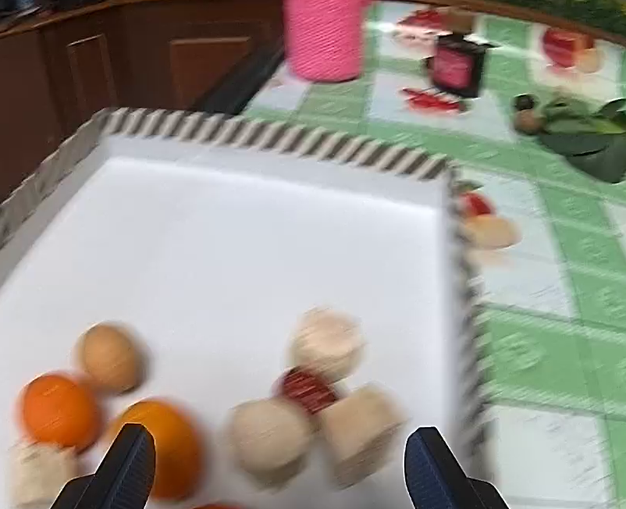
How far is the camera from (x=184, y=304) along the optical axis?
0.697ft

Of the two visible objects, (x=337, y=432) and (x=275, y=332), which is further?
(x=275, y=332)

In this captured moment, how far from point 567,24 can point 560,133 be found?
3.281 feet

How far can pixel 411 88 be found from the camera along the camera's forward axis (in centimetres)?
47.1

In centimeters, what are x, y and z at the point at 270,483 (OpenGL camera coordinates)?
(-1.4, -7.7, -14.9)

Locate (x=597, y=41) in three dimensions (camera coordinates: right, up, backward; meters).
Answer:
(0.376, 0.293, -0.513)

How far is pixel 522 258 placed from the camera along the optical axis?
0.873 feet

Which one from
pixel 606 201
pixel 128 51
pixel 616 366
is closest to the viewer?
pixel 616 366

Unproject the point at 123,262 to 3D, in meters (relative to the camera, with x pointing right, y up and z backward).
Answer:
(-0.095, -0.002, -0.229)

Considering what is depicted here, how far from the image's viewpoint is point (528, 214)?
30.2 centimetres

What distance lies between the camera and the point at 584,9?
110.0 centimetres

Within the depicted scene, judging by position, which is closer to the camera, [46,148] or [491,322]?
[491,322]

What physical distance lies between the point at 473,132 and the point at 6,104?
53.69 inches

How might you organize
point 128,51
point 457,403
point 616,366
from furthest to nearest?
point 128,51 → point 616,366 → point 457,403

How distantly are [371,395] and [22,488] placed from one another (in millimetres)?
120

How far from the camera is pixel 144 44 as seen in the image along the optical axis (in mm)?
1245

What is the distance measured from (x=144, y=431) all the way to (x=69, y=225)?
0.184 m

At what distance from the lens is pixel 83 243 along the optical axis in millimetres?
237

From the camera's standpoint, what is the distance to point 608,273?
10.27 inches

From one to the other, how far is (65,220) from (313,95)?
0.891 ft

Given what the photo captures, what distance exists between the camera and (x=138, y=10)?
1.173 meters

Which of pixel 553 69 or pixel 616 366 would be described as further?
pixel 553 69

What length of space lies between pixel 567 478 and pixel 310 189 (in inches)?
8.24
